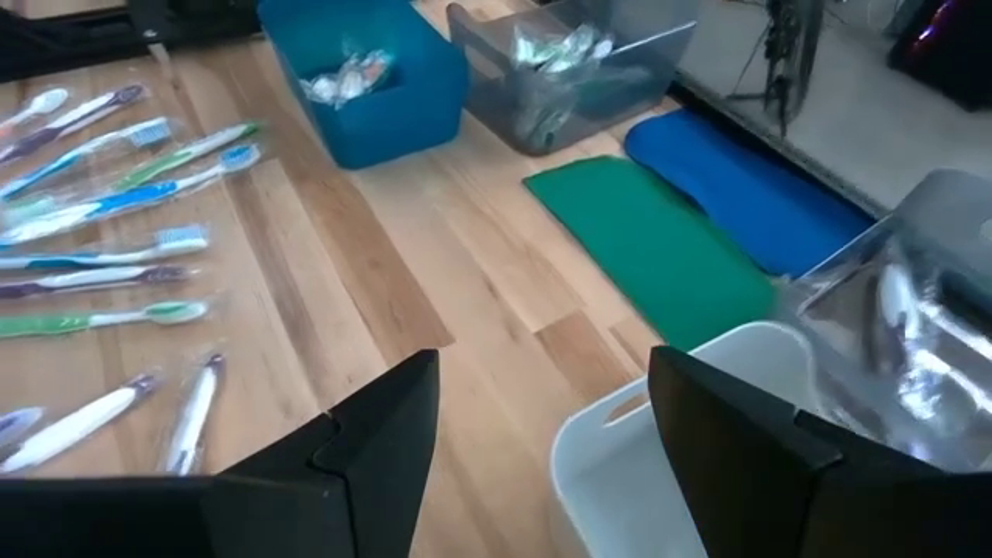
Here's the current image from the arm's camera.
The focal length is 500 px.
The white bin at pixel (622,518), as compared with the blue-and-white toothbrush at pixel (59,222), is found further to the right in the image.
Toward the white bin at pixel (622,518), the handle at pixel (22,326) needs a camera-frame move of 35 centimeters right, 9 centimeters down and 5 centimeters back.
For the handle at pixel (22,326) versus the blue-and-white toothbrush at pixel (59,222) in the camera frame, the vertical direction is down.
